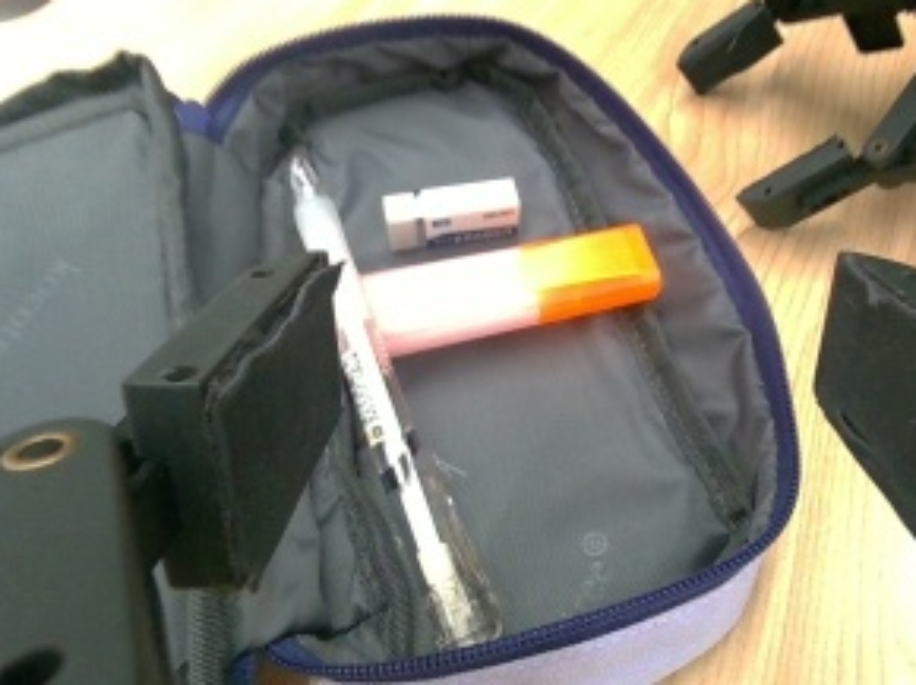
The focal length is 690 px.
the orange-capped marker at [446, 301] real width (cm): 2.3
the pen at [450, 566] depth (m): 0.159
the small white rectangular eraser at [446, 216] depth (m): 0.217
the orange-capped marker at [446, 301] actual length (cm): 8.3
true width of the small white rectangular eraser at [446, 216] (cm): 1.8
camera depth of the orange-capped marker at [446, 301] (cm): 19.4
